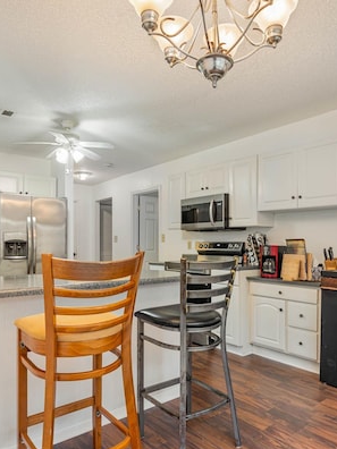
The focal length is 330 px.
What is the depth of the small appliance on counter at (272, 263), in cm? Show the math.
Opposite edges: (272, 244), (272, 278)
Physical span ~ 35.1 cm
Apparent span = 278 - 244 = 34 px
Distance = focal length * physical span / apparent span = 330 * 35.1 / 34 = 340.7 cm
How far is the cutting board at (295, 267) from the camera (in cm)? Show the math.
Opposite edges: (293, 253), (293, 281)
Physical span ~ 26.2 cm
Apparent span = 281 - 253 = 28 px
Distance = focal length * physical span / apparent span = 330 * 26.2 / 28 = 308.8 cm
